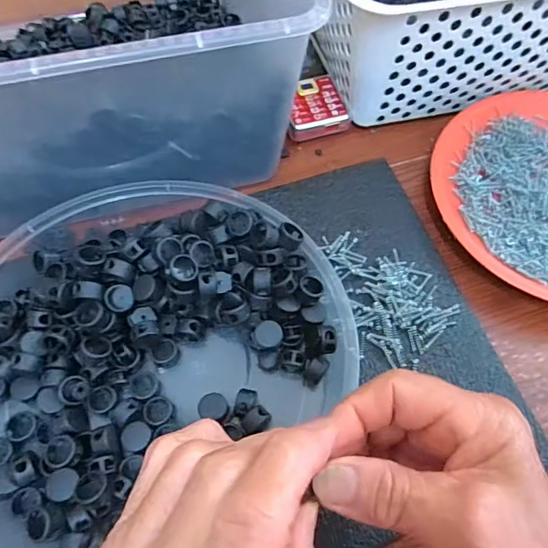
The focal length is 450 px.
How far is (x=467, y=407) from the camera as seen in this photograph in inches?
6.53

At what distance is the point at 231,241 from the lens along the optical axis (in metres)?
0.29

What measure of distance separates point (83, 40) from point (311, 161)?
0.747ft

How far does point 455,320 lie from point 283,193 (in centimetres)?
15.8

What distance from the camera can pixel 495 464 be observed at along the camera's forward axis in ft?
0.51

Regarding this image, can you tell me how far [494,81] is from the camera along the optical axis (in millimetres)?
361

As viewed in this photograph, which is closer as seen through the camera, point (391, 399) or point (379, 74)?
point (391, 399)

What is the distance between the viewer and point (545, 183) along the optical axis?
0.34 meters

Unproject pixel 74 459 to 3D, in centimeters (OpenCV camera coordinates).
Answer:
(-10.7, 10.2, 24.8)

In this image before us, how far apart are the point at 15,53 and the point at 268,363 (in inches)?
14.07

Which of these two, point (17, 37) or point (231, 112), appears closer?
point (231, 112)

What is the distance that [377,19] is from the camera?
11.70 inches

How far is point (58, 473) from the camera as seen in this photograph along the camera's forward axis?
243 mm

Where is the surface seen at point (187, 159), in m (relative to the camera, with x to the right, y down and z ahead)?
(-0.058, -0.078, 0.321)

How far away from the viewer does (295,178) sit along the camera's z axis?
1.195ft

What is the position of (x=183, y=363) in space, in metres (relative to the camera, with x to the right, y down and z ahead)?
(-0.057, 0.058, 0.292)

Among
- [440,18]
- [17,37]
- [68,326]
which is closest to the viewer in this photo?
[68,326]

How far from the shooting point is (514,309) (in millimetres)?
313

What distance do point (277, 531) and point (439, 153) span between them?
311 millimetres

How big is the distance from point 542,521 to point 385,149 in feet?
0.98

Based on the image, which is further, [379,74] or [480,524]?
[379,74]

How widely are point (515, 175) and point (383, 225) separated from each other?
11.5cm

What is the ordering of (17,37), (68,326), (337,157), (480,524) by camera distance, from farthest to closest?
(17,37) > (337,157) > (68,326) > (480,524)
